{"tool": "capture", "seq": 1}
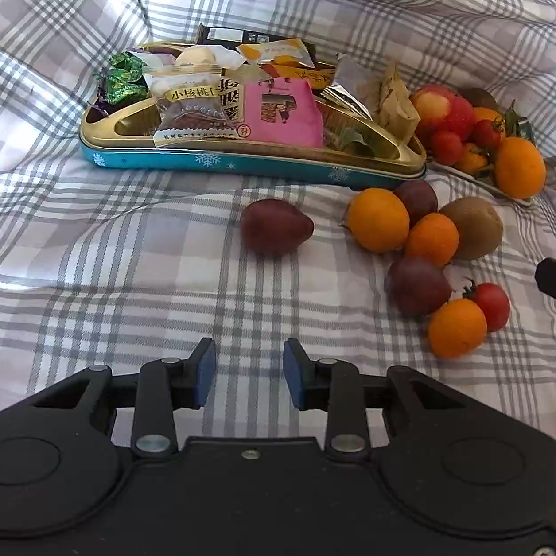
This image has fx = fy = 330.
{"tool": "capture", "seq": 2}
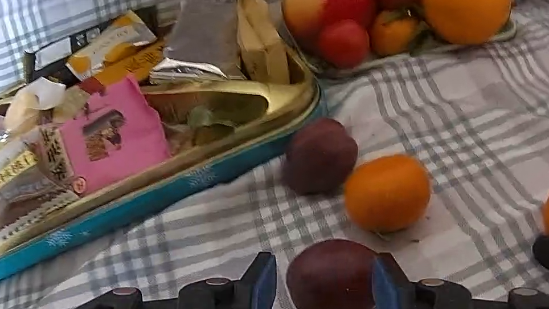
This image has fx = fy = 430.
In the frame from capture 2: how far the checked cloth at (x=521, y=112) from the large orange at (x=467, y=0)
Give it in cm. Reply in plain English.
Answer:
It's about 8.7 cm.
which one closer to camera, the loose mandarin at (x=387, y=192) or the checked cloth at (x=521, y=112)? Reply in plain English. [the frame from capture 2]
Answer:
The nearer one is the loose mandarin.
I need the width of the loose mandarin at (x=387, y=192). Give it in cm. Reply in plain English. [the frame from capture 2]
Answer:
Looks like 4.3 cm.
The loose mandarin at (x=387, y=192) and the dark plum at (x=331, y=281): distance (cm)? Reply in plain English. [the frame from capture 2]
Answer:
Roughly 5.2 cm in a straight line.
